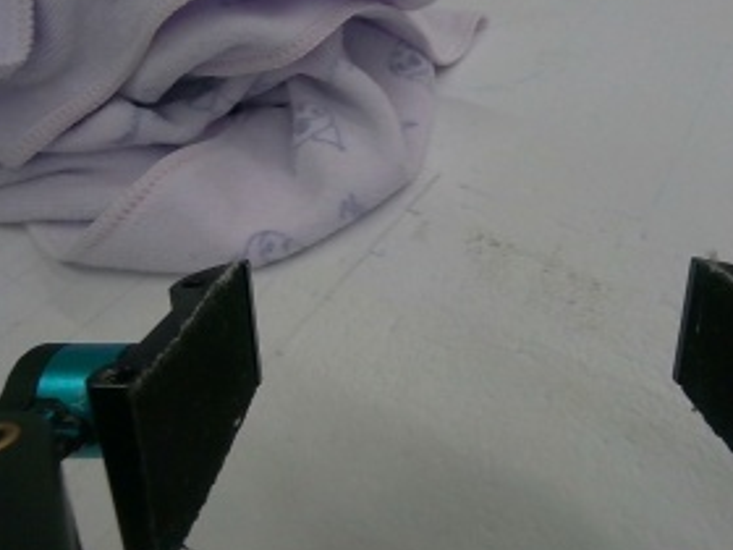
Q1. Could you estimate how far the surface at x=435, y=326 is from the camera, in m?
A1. Roughly 0.167 metres from the viewpoint.

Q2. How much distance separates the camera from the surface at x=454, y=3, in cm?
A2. About 32.3 centimetres.

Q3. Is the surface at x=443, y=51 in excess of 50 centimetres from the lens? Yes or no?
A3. No

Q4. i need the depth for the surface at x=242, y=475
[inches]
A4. The surface at x=242, y=475 sits about 5.6 inches away.

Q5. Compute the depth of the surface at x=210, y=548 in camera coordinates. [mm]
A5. It's 132 millimetres away.

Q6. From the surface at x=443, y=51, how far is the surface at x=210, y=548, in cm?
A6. Straight line: 24.1 centimetres.

